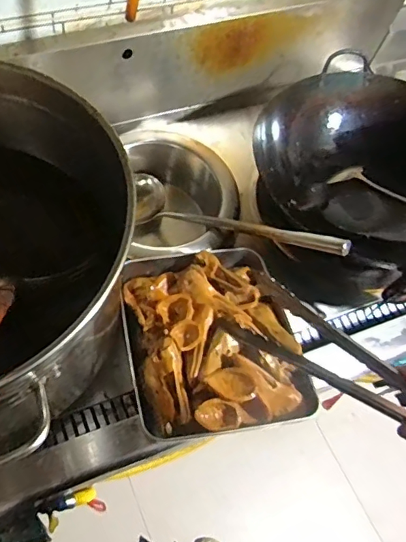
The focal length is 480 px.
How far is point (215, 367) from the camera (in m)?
0.678
